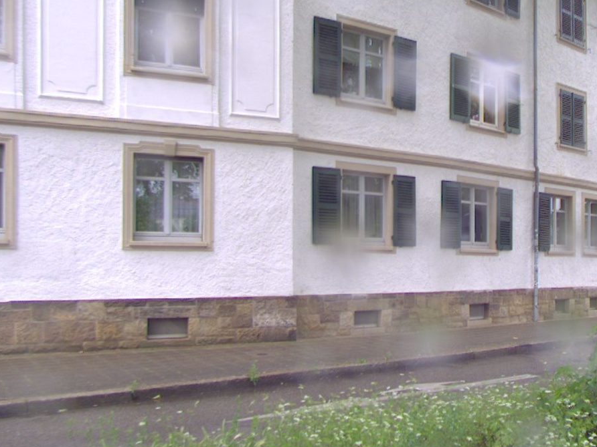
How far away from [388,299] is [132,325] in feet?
16.9

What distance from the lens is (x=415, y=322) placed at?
47.4ft

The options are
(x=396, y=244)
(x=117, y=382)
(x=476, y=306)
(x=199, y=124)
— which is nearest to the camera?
(x=117, y=382)

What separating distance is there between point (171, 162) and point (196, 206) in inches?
36.5

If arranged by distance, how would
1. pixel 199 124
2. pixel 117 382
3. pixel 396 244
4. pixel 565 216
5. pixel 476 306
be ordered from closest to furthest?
pixel 117 382
pixel 199 124
pixel 396 244
pixel 476 306
pixel 565 216

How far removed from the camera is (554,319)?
16694mm

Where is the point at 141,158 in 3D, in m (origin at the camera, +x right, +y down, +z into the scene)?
(-2.81, -1.13, 13.03)

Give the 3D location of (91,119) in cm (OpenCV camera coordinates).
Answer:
(-344, -169, 1221)

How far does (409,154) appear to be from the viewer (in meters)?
14.6

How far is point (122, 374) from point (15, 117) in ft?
16.0

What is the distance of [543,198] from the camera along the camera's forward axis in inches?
672

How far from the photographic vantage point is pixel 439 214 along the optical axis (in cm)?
1504

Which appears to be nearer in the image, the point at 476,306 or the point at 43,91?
the point at 43,91

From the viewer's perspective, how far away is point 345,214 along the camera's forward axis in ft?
47.8

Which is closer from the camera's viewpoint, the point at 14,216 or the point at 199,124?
the point at 14,216

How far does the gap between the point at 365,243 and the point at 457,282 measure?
8.88 feet

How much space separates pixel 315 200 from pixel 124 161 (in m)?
3.57

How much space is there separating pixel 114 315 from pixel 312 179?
4.41m

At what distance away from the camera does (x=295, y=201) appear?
13405 mm

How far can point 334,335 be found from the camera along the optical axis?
13482 mm

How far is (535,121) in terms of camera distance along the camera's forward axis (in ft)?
56.0

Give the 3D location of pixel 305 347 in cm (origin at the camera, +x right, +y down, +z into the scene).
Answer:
(15, 217, 1223)
